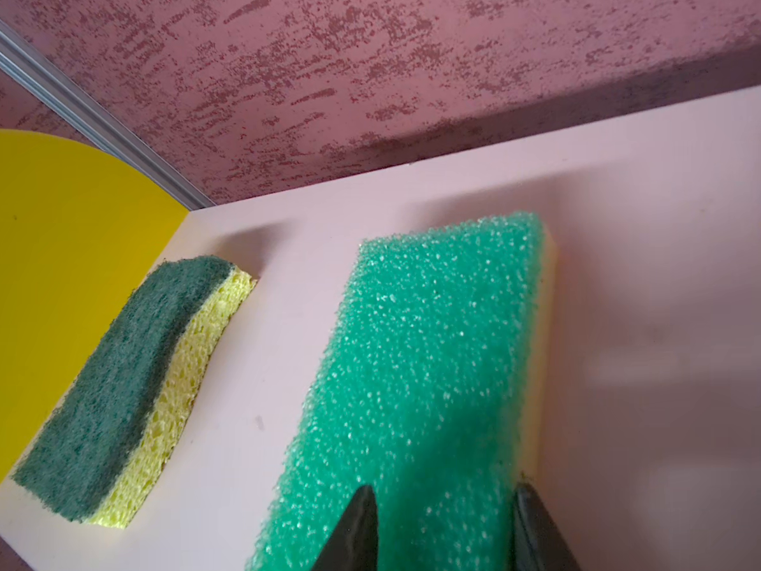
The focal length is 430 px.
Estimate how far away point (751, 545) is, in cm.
8.2
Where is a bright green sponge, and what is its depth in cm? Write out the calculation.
Pixel: (422, 402)
Opposite edges: (301, 423), (534, 460)
Span in pixels = √((534 − 301)² + (460 − 423)²) = 236 px
Real span ≈ 6.5 cm
Depth = focal length × real span ÷ span in pixels = 430 × 6.5 ÷ 236 = 11.8 cm
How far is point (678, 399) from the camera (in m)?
0.10
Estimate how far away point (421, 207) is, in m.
0.19
